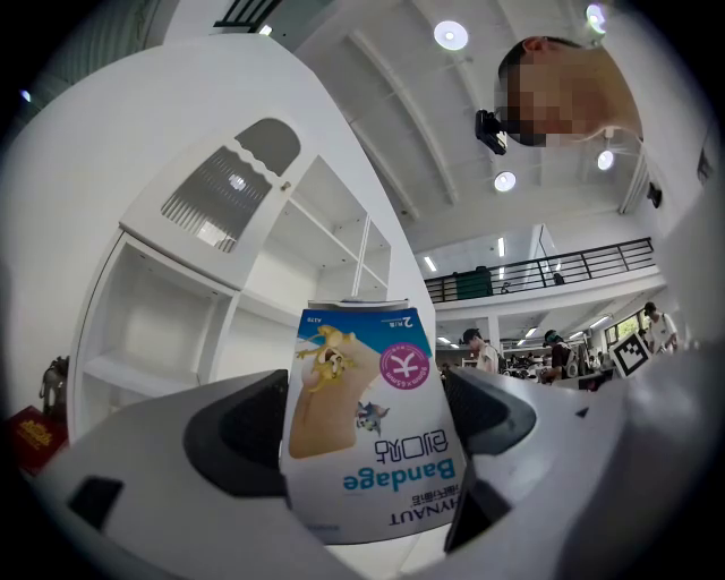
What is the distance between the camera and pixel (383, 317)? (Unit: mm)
114 mm
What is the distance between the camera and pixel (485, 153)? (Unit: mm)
3320 mm
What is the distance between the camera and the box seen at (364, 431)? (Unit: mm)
70 mm
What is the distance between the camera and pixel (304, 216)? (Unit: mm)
539 mm
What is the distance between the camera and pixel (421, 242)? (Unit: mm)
5414 mm
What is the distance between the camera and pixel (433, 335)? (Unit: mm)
2389 mm
